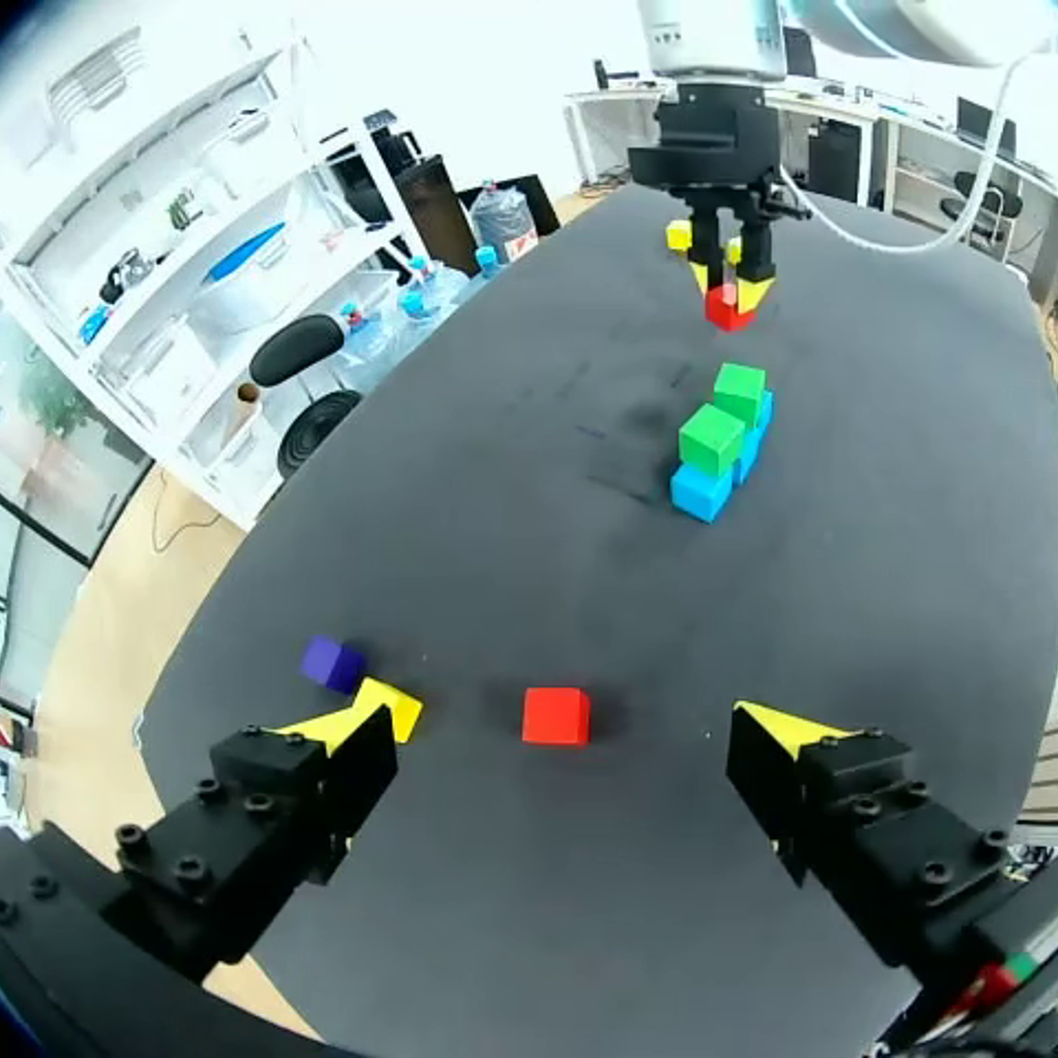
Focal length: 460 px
Question: Seen by the camera, which item is not farther left, the red cube located at (554, 710) or the purple cube located at (329, 662)?
Answer: the red cube

Question: Which edge should a side-to-side scan start from, right or left, if the blue cube located at (702, 494) is meant to come after the purple cube located at (329, 662)?
Answer: left

Question: Which half of the picture (right or left) would you mask so that the green cube located at (710, 435) disappears?
Answer: right

Question: Reading the photo row by row from the top, which of the green cube located at (710, 435) or the red cube located at (554, 710) would you reach first?
Answer: the green cube

